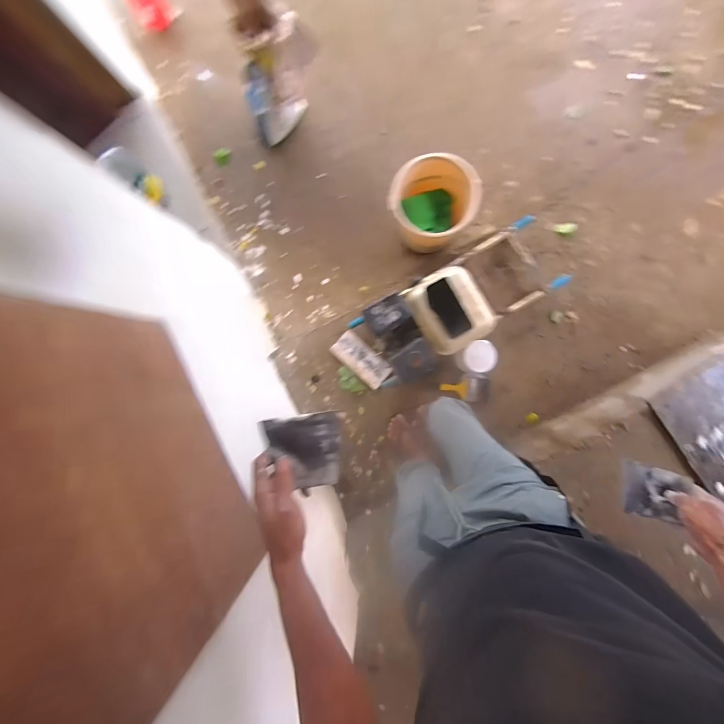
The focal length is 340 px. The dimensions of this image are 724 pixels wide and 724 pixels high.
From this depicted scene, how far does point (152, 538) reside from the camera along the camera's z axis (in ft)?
1.50

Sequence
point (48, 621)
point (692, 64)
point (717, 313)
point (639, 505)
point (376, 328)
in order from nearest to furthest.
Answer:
point (48, 621)
point (639, 505)
point (376, 328)
point (717, 313)
point (692, 64)

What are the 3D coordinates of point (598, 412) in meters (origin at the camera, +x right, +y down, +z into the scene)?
(0.844, 0.179, 1.202)

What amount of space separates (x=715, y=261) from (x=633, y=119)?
0.70m

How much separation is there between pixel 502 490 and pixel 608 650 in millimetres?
286

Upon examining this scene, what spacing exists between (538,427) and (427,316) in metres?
0.70

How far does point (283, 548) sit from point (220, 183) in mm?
1709

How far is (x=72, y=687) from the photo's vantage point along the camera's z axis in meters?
0.31

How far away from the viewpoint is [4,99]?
633 millimetres

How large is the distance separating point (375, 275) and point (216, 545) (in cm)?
121.7

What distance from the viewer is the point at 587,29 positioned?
1.50 metres

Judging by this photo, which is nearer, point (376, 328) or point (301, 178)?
point (376, 328)

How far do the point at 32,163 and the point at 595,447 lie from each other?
161.2 cm

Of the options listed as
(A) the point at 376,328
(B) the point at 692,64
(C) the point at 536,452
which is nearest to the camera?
(A) the point at 376,328

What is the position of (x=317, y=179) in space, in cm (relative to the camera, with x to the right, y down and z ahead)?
(-20.6, -84.0, 154.9)

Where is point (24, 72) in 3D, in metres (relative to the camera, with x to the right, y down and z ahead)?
(-1.142, -0.979, 1.142)

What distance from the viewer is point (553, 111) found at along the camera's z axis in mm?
1538

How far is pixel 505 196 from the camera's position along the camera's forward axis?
1517 millimetres

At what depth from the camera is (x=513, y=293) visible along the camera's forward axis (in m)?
1.30

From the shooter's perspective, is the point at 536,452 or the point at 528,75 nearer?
the point at 536,452

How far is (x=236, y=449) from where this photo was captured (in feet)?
2.80

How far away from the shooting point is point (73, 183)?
73.0 centimetres

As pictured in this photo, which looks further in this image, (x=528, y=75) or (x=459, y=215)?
(x=528, y=75)
